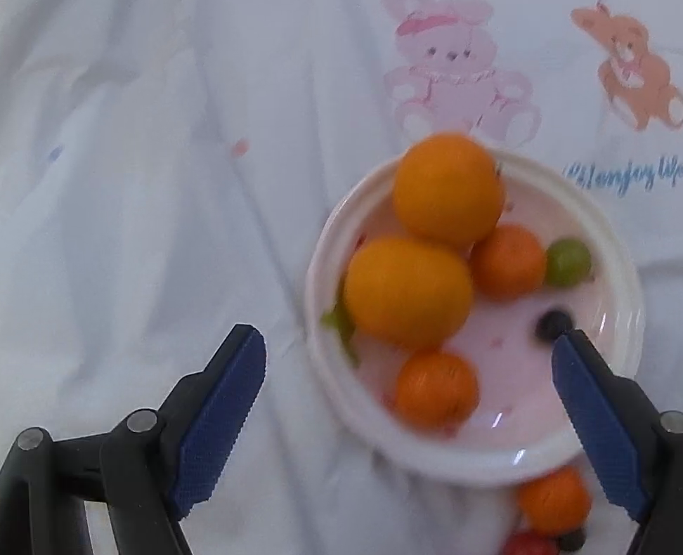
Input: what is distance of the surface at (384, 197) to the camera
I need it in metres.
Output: 0.240
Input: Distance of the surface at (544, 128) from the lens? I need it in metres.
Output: 0.268
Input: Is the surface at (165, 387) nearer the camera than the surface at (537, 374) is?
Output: yes
